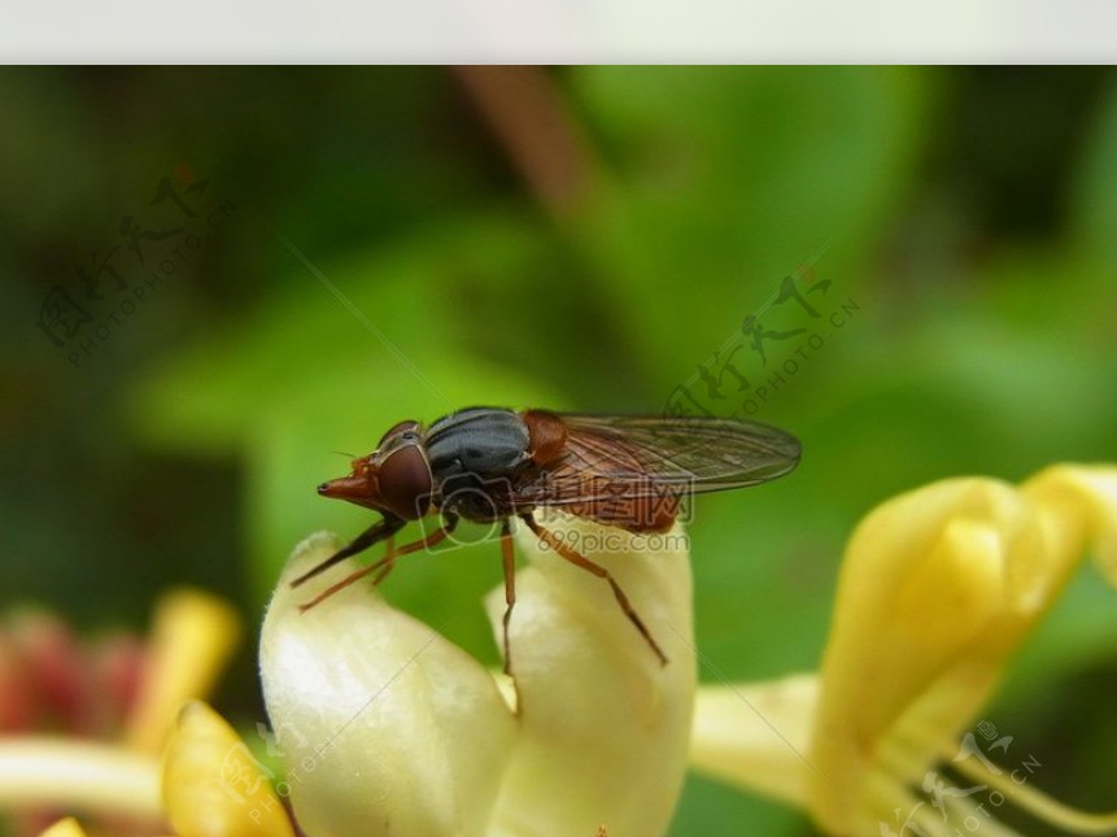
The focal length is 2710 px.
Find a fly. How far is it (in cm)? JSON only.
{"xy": [548, 479], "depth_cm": 6.3}
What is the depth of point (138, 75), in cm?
6.8
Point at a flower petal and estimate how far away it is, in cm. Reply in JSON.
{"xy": [392, 754], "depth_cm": 6.0}
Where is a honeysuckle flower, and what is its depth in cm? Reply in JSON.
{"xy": [932, 697], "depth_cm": 6.6}
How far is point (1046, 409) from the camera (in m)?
0.069
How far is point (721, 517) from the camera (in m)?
0.068
